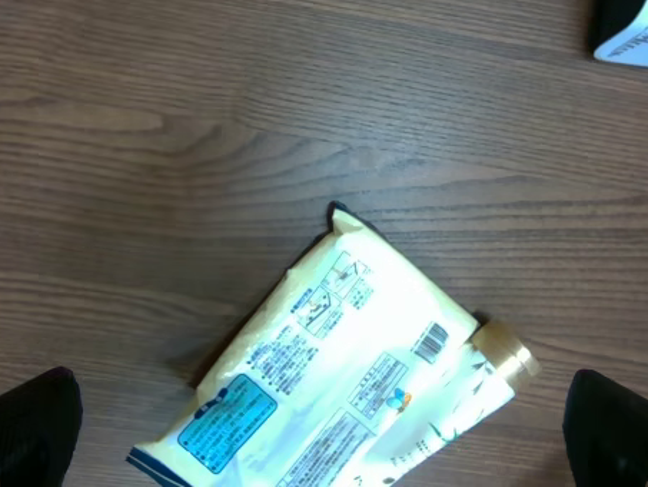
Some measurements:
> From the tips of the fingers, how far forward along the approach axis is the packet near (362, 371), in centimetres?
approximately 17 centimetres
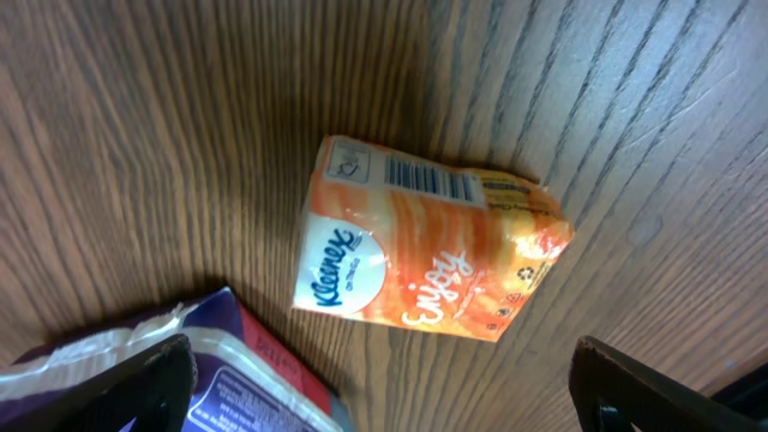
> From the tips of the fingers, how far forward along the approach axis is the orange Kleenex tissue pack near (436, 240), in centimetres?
approximately 2 centimetres
